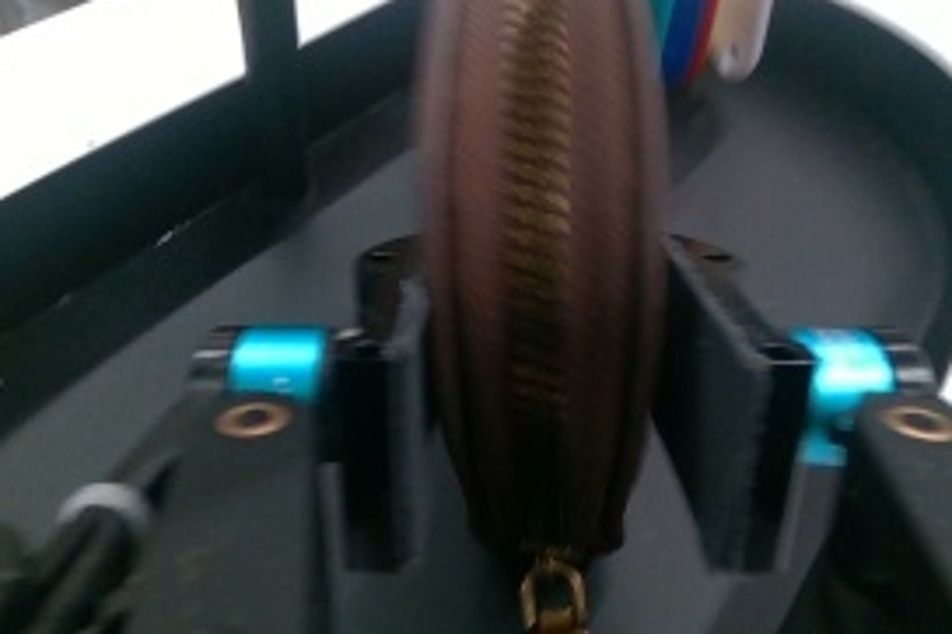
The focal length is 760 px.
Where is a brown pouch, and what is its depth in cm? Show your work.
Position in the image: (540, 134)
Edge pixels: (428, 218), (656, 218)
Size in pixels = 656 - 428 = 228 px
Actual size ≈ 2.7 cm
Distance = focal length * actual size / size in pixels = 760 * 2.7 / 228 = 9.0 cm
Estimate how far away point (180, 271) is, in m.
0.170
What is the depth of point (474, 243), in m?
0.089
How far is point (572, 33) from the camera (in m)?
0.085
